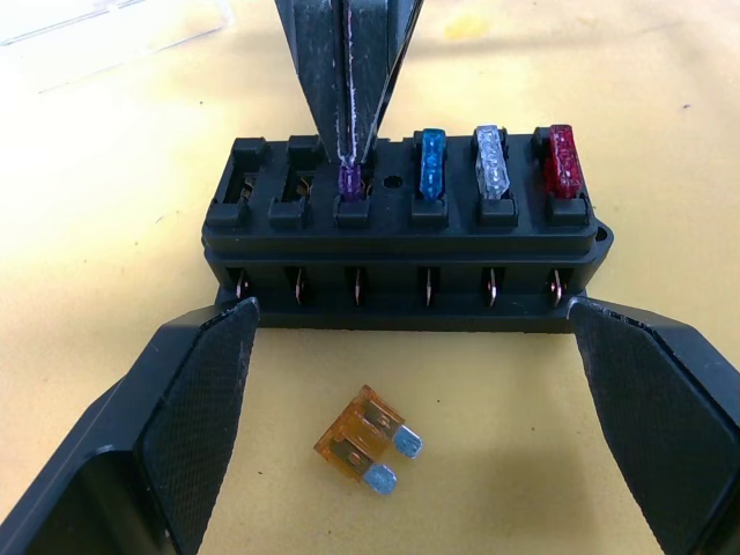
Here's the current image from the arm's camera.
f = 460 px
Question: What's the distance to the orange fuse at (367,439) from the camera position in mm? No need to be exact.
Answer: 103mm

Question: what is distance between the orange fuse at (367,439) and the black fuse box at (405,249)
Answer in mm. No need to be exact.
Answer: 44mm

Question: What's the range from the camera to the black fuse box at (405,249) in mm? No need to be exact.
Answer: 103mm

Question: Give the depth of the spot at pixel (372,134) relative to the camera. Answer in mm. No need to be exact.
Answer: 103mm

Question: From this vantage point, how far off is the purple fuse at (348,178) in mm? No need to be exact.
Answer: 102mm

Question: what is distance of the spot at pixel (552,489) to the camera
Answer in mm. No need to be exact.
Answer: 96mm

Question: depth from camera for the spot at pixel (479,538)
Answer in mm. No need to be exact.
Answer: 93mm

